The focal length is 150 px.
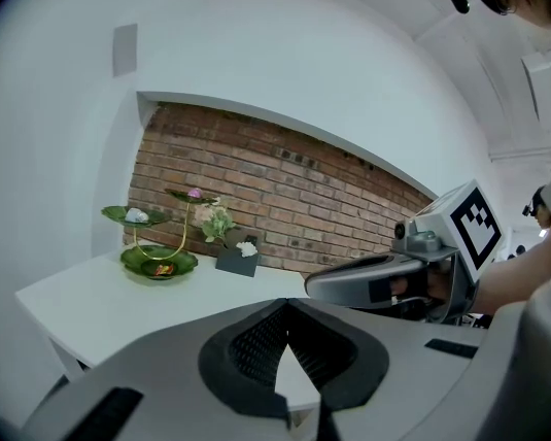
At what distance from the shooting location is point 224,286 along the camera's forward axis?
1.547ft

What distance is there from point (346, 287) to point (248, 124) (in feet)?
2.590

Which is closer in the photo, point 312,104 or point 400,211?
point 312,104

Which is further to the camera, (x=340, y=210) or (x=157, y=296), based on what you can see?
(x=340, y=210)

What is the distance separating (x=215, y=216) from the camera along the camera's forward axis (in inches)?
23.26

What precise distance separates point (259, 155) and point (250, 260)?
0.474 meters

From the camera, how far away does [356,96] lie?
1.943ft

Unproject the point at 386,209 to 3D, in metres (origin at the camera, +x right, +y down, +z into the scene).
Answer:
(0.698, -0.072, 0.845)

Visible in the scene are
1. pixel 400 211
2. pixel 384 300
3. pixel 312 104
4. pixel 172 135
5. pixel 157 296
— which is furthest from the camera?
pixel 400 211

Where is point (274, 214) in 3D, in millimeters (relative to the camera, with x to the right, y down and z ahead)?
(-5, -27, 734)

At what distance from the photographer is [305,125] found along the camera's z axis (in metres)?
0.597

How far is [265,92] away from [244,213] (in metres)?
0.532

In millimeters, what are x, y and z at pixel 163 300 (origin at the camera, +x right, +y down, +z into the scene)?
(-282, 196, 318)

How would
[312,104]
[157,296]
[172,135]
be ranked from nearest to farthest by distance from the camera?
[157,296], [312,104], [172,135]

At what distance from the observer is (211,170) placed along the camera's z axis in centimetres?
67.2

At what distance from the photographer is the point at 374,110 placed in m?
0.614

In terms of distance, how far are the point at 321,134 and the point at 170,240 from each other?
2.797ft

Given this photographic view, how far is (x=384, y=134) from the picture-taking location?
0.637 meters

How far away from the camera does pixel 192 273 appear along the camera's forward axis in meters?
0.495

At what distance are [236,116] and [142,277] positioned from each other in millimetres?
755

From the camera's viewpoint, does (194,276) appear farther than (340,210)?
No

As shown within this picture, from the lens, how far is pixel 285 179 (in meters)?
0.729

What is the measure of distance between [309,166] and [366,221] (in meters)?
0.458
